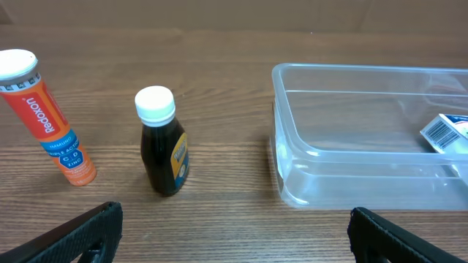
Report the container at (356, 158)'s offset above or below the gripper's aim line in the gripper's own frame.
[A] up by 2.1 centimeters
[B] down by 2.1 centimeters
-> [B] down by 2.1 centimeters
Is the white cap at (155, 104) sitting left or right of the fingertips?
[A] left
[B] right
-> [A] left
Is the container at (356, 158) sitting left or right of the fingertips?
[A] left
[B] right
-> [B] right
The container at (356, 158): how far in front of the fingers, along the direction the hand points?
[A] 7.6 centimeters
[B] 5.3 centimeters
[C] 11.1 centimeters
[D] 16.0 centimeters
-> [A] 7.6 centimeters
